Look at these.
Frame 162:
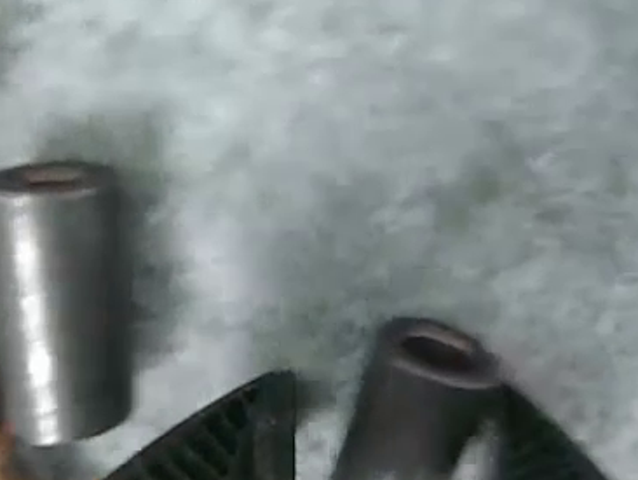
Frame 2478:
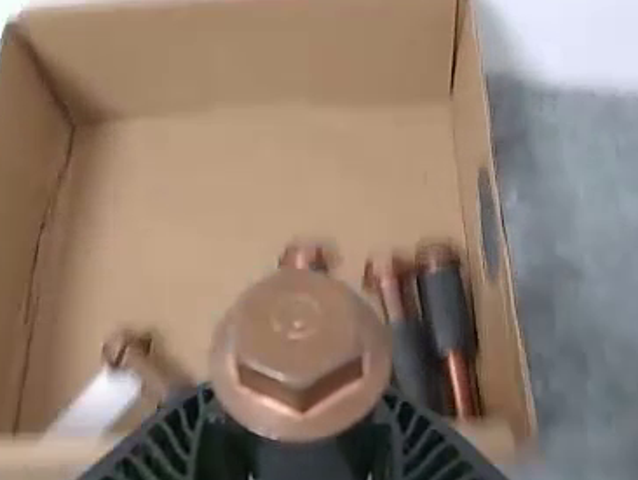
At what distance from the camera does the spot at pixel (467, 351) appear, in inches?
11.8 inches.
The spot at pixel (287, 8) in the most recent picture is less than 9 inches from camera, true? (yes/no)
No.
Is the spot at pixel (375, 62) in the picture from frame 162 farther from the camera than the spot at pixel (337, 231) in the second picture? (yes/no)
No.
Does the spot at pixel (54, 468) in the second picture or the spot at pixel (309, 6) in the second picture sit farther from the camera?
The spot at pixel (309, 6) in the second picture.
